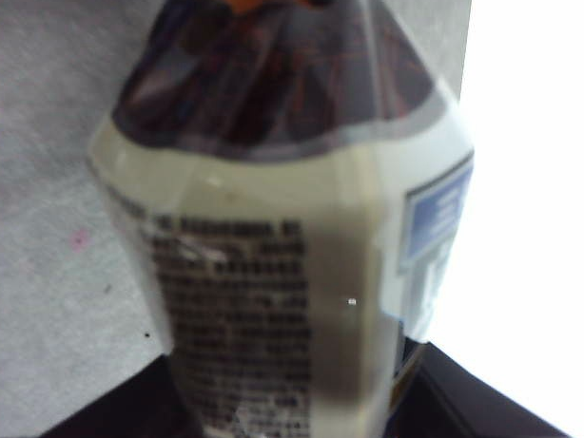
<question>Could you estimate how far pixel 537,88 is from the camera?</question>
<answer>53.8 cm.</answer>
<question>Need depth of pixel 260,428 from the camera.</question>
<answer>6.4 cm.</answer>
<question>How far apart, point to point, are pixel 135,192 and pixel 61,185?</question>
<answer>12.5 cm.</answer>
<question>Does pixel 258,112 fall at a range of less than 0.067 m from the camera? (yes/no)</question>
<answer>No.</answer>
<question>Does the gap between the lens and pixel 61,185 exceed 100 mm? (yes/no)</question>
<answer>Yes.</answer>
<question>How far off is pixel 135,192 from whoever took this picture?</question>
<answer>9.7 cm.</answer>
